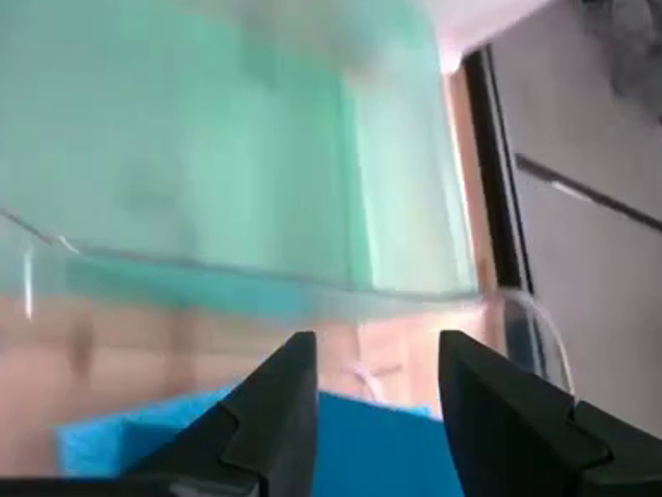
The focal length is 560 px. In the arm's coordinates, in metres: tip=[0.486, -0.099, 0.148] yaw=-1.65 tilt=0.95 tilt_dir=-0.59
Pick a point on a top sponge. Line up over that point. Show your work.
Top sponge: at (384, 478)
Going straight down, the gripper lands at: (146, 450)
Error right in the picture ~ 0.080 m
Error up in the picture ~ -0.011 m
Picture right, in the arm's axes = (cos(yaw), sin(yaw)) = (cos(-1.65), sin(-1.65)) = (-0.079, -0.997)
Picture up, in the arm's axes = (-sin(yaw), cos(yaw)) = (0.997, -0.079)
Move = error right * picture right + error up * picture up = 0.080 * (-0.079, -0.997) + (-0.011) * (0.997, -0.079) = (-0.017, -0.079) m
Goal = tip + move = (0.486, -0.099) + (-0.017, -0.079) = (0.469, -0.178) m
Length of the move = sqrt((-0.017)**2 + (-0.079)**2) = 0.081 m
Already lined up (within 0.02 m)? 0.081 >= 0.02, so no
